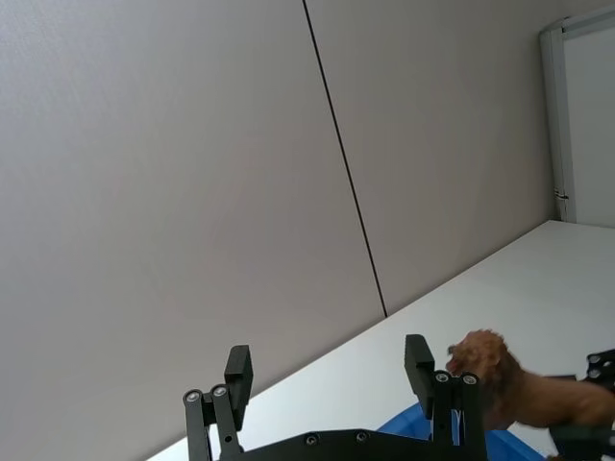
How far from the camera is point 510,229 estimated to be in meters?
0.71

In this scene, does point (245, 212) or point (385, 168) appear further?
point (385, 168)

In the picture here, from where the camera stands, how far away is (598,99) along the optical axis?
598mm

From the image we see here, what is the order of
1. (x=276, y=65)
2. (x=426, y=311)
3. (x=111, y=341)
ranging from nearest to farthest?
(x=111, y=341), (x=276, y=65), (x=426, y=311)

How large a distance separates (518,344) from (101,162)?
0.53 metres

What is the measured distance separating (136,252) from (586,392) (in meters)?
0.41

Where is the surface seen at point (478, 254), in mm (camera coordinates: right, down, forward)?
(303, 52, 676)

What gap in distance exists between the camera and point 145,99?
0.41m

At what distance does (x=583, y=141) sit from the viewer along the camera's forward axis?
2.087 feet

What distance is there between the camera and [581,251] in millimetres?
614

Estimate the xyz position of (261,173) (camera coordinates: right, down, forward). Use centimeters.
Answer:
(-5.9, -6.5, 47.6)

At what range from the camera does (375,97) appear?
0.54 m

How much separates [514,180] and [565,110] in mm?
138

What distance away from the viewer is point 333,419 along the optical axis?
1.416 ft

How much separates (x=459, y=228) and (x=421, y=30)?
1.050 ft

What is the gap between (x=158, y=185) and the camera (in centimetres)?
42.4

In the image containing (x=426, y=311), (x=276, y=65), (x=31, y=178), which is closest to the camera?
(x=31, y=178)

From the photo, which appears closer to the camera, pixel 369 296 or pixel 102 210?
pixel 102 210

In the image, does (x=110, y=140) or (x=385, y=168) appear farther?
(x=385, y=168)

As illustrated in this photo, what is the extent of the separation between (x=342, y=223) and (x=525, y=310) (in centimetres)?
27.9

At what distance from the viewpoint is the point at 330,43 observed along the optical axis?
0.49 m

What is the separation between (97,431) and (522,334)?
52.2 cm

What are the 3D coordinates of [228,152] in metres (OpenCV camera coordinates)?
(-0.097, -0.087, 0.454)
